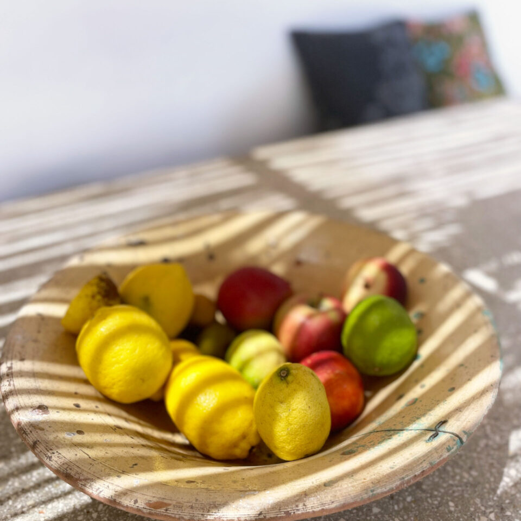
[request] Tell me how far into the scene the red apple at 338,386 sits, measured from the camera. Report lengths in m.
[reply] 0.641 metres
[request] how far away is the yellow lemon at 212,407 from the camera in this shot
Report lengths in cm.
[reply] 60.6 centimetres
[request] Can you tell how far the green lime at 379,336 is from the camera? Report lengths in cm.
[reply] 66.3 centimetres
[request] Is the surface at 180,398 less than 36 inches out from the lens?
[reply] yes
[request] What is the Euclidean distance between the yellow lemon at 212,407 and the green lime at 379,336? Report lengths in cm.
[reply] 15.9 centimetres
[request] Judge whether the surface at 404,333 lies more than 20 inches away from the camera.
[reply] yes
